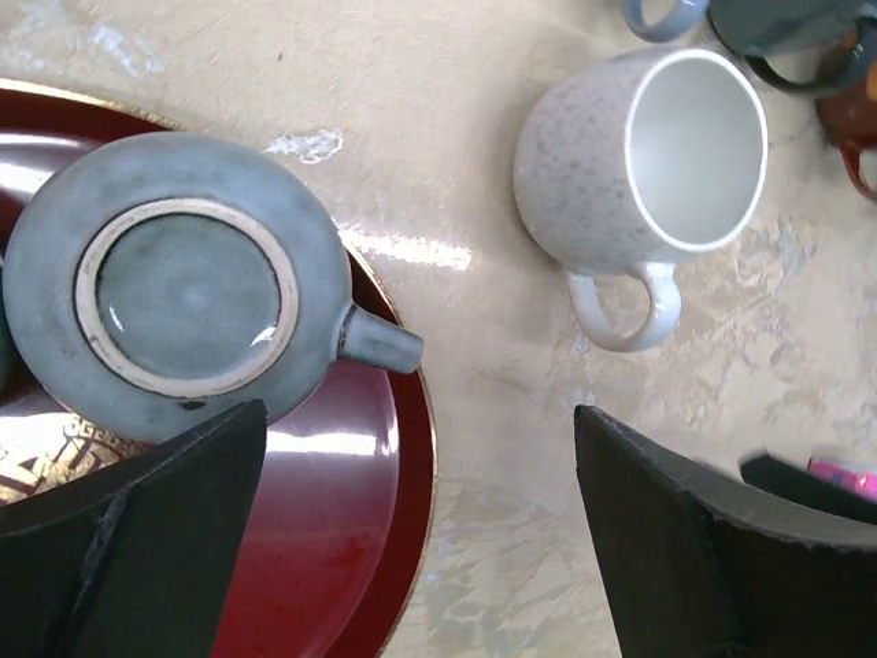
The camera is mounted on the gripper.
Someone behind the camera has a finger on the dark mug at (847,113). Should I tell them to slide it right or left to reach the white mug at (640,209)?
left
If the white mug at (640,209) were knocked straight sideways toward the farther of the photo's left and right edges, which edge would it head for, left or right?
left
Moving straight from the camera at a steady speed, which of the dark mug at (847,113) or the white mug at (640,209) would be reached sooner?
the white mug
